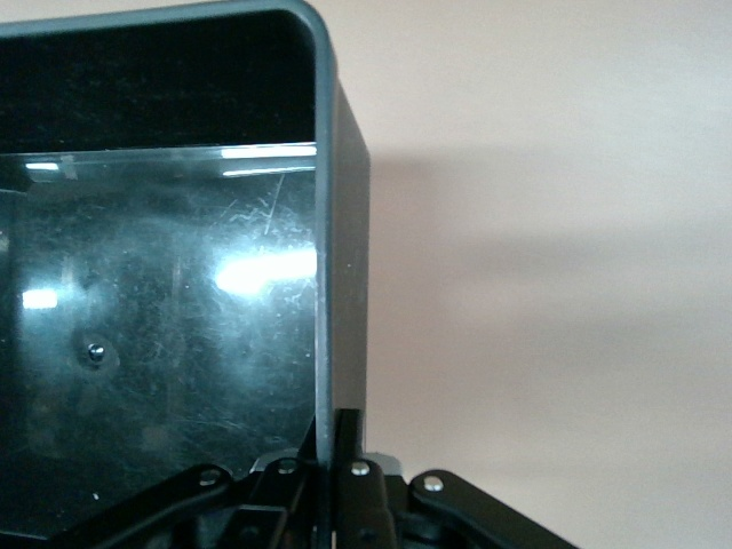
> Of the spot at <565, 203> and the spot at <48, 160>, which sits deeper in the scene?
The spot at <565, 203>.
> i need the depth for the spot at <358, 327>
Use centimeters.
Around 19.2 cm.
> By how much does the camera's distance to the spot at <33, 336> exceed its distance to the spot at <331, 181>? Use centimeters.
Around 14.3 cm.
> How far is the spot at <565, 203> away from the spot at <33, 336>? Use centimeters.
Around 37.2 cm.
